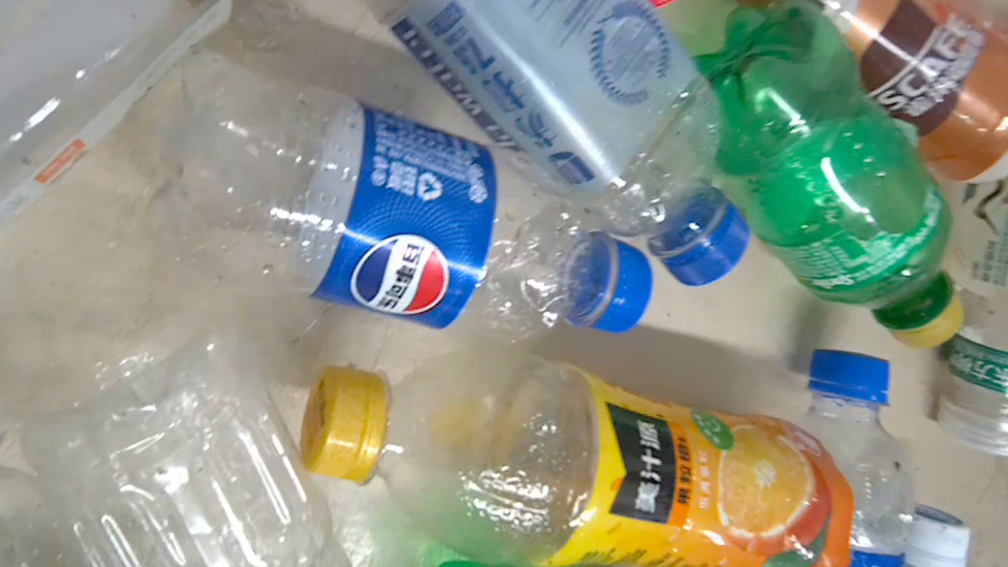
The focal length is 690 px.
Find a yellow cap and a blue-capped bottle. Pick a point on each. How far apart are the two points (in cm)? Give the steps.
Yellow cap: at (348, 399), depth ≈ 20.1 cm
Blue-capped bottle: at (320, 197), depth ≈ 17.4 cm
Difference in the image plane ≈ 5.3 cm
Depth difference = 20.1 - 17.4 = 2.7 cm
Total distance = sqrt(difference in the image plane^2 + depth difference^2) = sqrt(5.3^2 + 2.7^2) = 5.9 cm
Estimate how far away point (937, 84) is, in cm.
26.4
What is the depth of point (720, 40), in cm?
27.1
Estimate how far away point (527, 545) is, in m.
0.212
